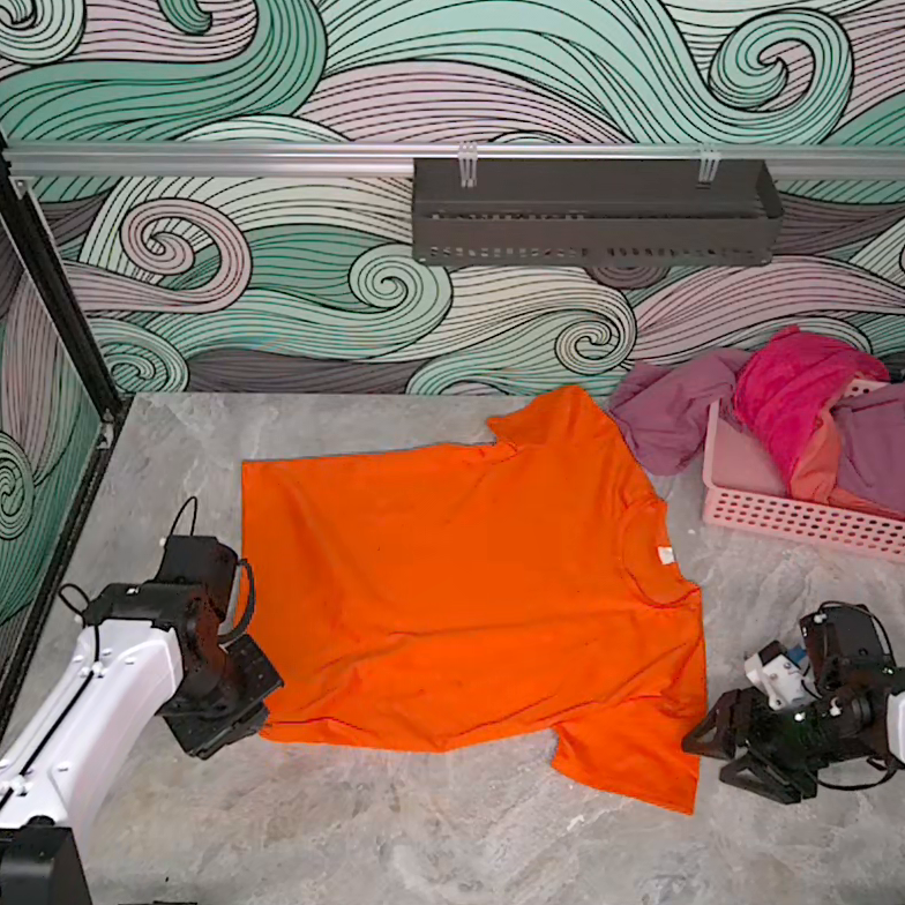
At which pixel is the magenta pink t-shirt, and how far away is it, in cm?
(788, 386), 108.9 cm
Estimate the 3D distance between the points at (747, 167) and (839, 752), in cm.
63.0
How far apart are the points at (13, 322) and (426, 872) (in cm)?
80.9
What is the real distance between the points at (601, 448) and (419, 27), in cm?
57.2
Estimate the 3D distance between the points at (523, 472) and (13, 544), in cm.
65.1
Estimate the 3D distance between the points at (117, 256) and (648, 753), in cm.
89.3
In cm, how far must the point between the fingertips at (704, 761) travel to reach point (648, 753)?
6.0
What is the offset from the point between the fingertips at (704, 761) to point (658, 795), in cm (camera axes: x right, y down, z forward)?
-4.7, 3.7, 0.2
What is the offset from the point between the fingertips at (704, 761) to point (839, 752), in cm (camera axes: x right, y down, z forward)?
8.1, -5.5, -13.5
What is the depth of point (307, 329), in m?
1.194
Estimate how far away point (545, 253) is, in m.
1.061
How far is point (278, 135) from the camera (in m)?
0.951
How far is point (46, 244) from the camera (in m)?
1.062
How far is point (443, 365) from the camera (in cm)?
122.4
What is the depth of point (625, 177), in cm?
96.4
